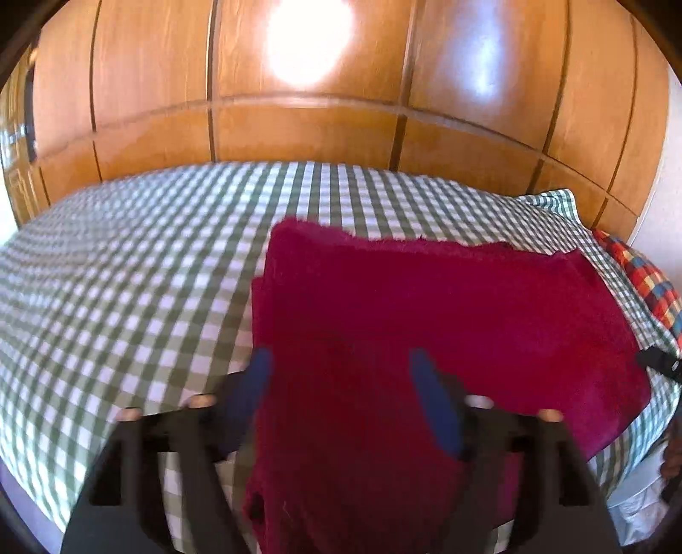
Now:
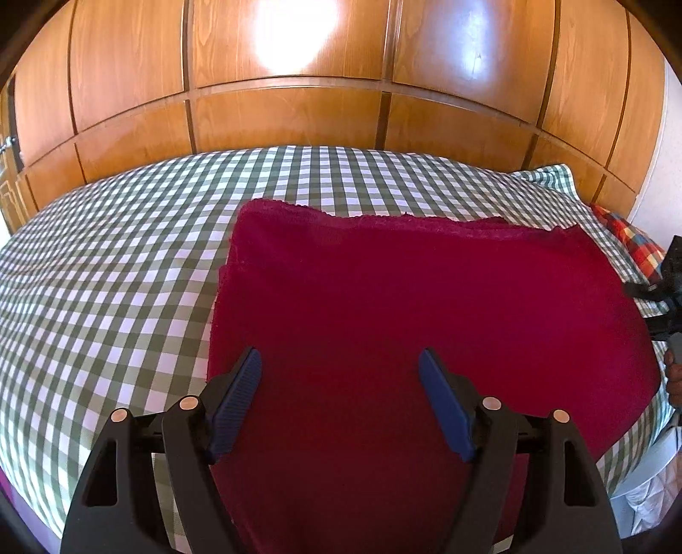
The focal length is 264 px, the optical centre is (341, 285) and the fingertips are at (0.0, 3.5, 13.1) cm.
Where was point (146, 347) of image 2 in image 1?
[177, 349]
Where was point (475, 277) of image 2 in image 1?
[483, 298]
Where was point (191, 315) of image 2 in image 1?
[223, 321]
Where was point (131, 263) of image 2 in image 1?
[158, 266]
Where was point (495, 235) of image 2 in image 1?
[500, 259]
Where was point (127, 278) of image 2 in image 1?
[153, 280]
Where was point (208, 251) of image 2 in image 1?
[236, 261]
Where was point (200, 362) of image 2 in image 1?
[233, 365]
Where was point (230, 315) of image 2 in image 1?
[266, 324]
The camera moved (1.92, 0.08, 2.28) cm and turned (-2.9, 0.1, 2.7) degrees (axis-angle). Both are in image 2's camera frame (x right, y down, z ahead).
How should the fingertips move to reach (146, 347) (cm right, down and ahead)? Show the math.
In image 1: (177, 349)
Lens distortion: too large to triangulate
Depth ≈ 15.2 cm
Right of the camera ≈ -14.5 cm
Down from the camera ≈ 4.7 cm
From the fingertips = (right, down, depth) − fingertips = (-14.5, 4.7, 15.2) − (0.0, 3.5, 13.1) = (-14.5, 1.2, 2.1) cm
Is that point where the fingertips would close? no
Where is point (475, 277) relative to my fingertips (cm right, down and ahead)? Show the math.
In image 1: (483, 298)
Lens distortion: too large to triangulate
Depth ≈ 17.6 cm
Right of the camera ≈ 9.8 cm
Down from the camera ≈ -0.6 cm
From the fingertips = (right, down, depth) − fingertips = (9.8, -0.6, 17.6) − (0.0, 3.5, 13.1) = (9.8, -4.1, 4.5) cm
Is that point where the fingertips would close? no
